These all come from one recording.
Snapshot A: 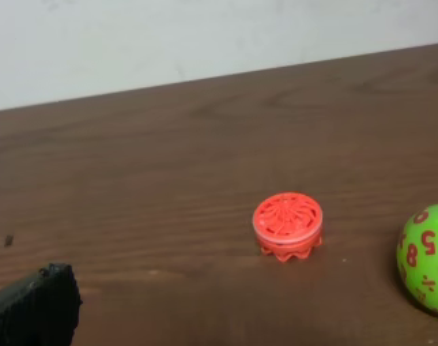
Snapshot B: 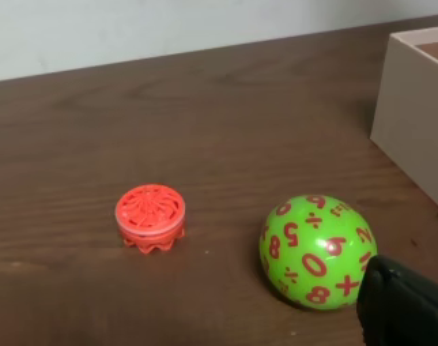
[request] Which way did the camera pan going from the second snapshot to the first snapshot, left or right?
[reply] Left.
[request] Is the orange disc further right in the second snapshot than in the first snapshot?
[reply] No.
